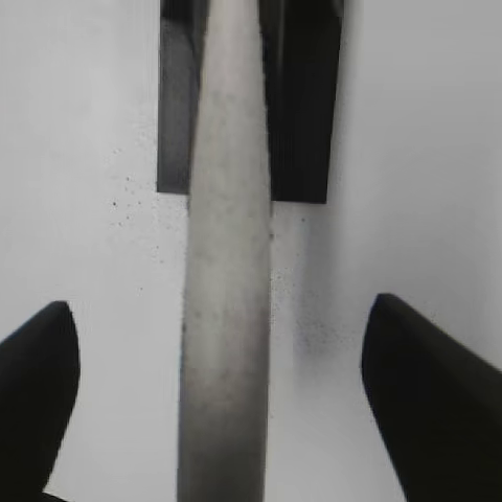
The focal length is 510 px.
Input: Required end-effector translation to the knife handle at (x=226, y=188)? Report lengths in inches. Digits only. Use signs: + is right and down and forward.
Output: 0.0, -1.6, -0.4
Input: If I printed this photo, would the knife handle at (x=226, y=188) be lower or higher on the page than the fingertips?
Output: higher
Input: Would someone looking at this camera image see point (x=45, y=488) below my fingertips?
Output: yes
